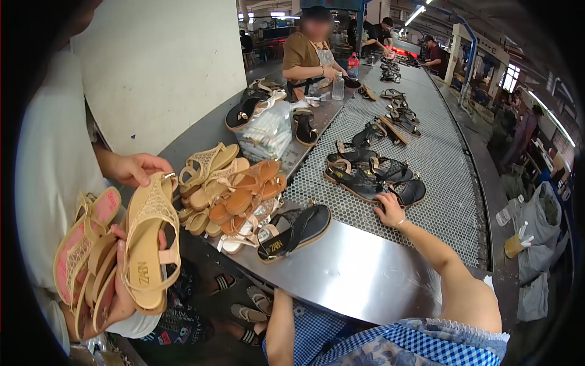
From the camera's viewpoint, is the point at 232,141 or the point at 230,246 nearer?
the point at 230,246

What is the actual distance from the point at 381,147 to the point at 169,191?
0.80m

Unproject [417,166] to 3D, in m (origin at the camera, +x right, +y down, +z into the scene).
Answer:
(0.505, -0.098, 0.695)

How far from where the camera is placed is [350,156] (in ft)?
2.31

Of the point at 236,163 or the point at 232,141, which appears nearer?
the point at 236,163

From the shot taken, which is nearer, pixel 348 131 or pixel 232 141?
pixel 232 141

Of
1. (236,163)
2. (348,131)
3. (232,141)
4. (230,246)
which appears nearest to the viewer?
(230,246)

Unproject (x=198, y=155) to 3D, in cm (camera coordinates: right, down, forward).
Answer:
(-30.8, -10.3, 49.2)

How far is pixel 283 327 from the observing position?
0.38m

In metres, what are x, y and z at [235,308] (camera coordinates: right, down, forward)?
(-0.409, 0.736, 0.937)

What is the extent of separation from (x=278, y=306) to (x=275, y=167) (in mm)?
398

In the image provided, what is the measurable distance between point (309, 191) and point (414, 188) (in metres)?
0.37

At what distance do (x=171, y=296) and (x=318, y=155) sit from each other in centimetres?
73.8

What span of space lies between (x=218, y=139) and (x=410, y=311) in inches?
30.28

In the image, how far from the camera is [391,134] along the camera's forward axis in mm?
793

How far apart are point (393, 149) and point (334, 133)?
28.3 cm

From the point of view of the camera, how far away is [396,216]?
0.50 metres

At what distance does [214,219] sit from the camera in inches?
17.87

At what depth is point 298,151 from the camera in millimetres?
720

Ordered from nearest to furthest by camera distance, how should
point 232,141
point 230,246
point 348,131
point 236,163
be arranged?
point 230,246 < point 236,163 < point 232,141 < point 348,131

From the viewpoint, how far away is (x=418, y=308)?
34.1cm

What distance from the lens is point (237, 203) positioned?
45.7cm

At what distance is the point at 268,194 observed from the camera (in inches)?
20.44
